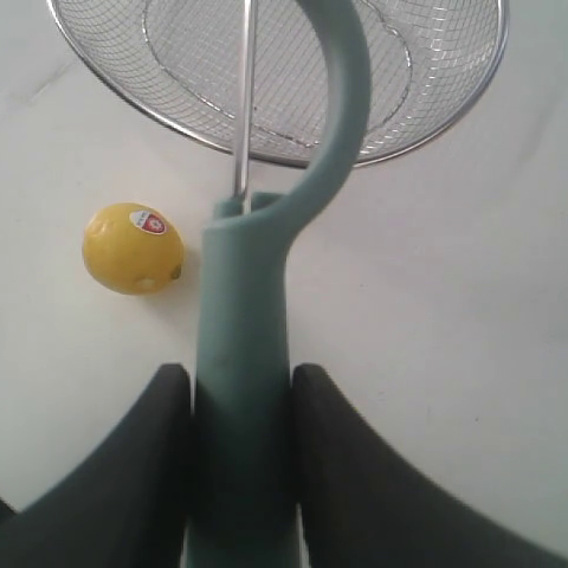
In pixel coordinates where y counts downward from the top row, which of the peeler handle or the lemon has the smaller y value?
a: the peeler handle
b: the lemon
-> b
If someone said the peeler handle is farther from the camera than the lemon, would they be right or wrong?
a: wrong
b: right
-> a
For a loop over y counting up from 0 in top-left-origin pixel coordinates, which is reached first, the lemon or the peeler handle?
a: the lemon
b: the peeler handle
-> a
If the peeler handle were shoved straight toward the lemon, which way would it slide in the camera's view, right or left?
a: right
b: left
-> b
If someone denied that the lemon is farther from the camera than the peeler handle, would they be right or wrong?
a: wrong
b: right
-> a
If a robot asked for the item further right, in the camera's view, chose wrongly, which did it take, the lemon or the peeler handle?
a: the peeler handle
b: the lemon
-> b
